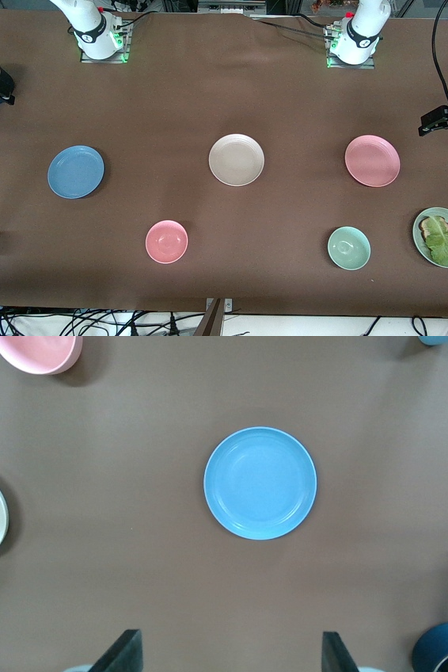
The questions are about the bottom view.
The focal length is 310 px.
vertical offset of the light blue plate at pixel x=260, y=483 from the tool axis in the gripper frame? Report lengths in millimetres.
Up 94 millimetres

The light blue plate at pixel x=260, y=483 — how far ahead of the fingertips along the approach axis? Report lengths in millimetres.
Roughly 409 millimetres

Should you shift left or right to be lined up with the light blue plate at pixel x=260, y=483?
Right

